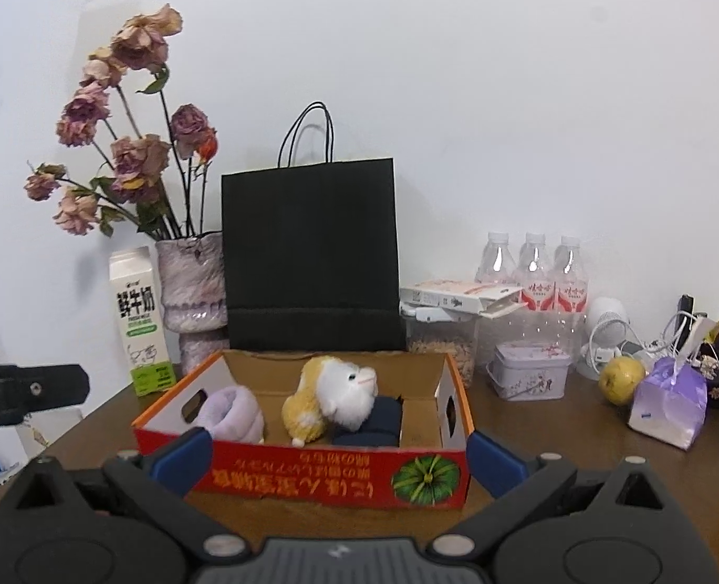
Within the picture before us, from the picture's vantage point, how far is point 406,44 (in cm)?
54.6

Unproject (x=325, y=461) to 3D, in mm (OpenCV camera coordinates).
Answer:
(-28, 140, 301)

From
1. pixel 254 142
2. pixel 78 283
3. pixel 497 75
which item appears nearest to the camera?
pixel 497 75

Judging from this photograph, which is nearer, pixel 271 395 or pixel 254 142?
pixel 271 395

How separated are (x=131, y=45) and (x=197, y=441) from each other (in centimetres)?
41.4

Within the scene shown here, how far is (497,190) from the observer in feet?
1.905

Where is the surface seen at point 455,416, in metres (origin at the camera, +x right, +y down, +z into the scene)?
(0.100, 0.126, 0.379)

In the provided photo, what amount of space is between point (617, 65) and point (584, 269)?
391 mm

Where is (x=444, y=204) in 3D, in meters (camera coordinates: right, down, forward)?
(0.134, -0.140, 0.597)

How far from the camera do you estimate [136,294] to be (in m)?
0.527

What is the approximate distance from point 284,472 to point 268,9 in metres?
0.721

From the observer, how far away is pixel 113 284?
1.665 ft

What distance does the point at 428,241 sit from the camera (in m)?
0.613

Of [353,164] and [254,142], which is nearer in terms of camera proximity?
[353,164]

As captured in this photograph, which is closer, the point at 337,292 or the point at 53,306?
the point at 337,292

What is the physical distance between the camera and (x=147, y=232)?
54.6 centimetres

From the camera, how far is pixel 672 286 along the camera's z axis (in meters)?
0.558

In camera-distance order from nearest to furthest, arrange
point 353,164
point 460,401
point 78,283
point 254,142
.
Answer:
1. point 460,401
2. point 353,164
3. point 254,142
4. point 78,283

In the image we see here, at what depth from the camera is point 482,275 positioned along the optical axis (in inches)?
23.46

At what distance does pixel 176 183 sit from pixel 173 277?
20.2 cm

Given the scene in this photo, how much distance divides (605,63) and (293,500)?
0.805 m

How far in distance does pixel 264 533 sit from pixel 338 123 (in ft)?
1.881

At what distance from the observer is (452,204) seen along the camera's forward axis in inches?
23.45
